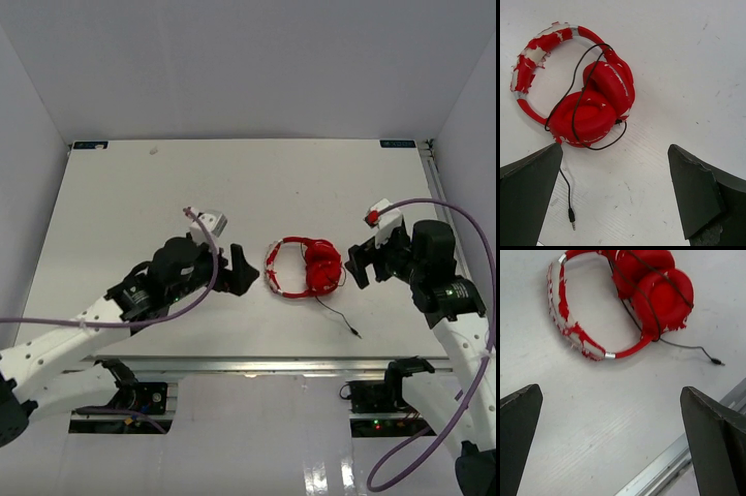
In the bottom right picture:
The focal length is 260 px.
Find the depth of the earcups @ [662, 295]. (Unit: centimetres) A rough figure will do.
35

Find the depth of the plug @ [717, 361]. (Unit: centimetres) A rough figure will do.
44

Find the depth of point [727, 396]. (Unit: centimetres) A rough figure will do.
44

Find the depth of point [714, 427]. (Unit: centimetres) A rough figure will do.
10

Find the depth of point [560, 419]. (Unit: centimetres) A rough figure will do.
32

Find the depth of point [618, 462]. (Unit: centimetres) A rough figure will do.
34

